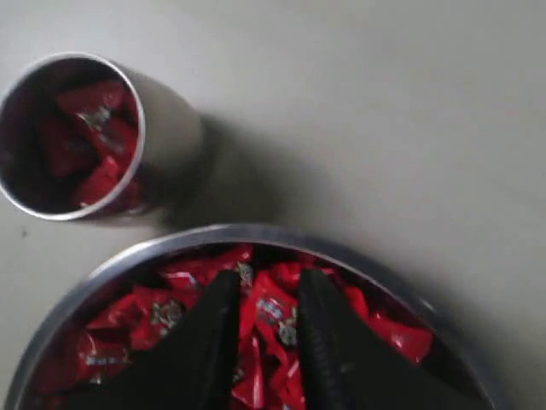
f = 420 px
The straight-line distance between the cup near (170, 137) and the candies near (401, 337) is 12.3 centimetres.
Looking through the camera, the candies near (401, 337) are about 17.1 centimetres away.
The camera's distance to pixel (227, 131) comes out to 22.5 centimetres.
